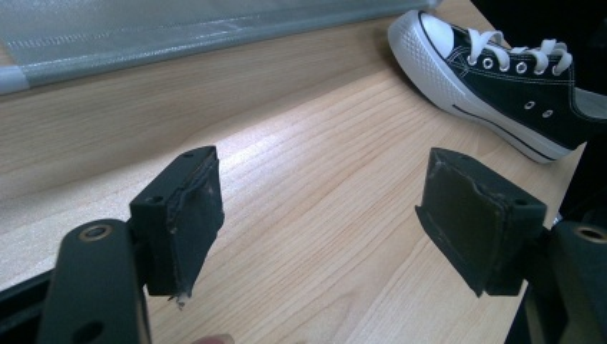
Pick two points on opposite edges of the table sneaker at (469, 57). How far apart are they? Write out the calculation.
Real span ~ 22.0 cm
Edge pixels: (399, 18), (598, 129)
Span in pixels = sqrt((598 - 399)**2 + (129 - 18)**2) = 228 px
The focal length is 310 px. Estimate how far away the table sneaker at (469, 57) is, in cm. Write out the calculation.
Distance = focal length * real span / span in pixels = 310 * 22.0 / 228 = 29.9 cm
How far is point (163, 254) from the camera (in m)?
0.073
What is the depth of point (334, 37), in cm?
28.7
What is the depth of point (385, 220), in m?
0.218
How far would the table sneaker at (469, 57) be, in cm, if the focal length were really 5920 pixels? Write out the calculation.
Distance = focal length * real span / span in pixels = 5920 * 22.0 / 228 = 571.2 cm
